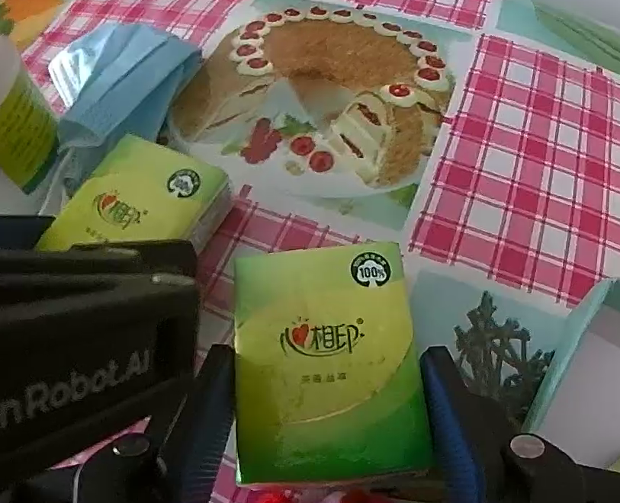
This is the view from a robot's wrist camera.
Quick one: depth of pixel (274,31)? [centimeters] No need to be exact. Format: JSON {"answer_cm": 21}
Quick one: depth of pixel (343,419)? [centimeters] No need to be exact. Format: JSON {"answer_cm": 10}
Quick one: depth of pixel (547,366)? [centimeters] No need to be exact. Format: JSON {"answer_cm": 13}
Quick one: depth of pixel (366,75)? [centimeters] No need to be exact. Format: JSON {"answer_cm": 19}
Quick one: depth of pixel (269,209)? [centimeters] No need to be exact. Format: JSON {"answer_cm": 16}
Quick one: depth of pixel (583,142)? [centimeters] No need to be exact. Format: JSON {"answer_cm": 17}
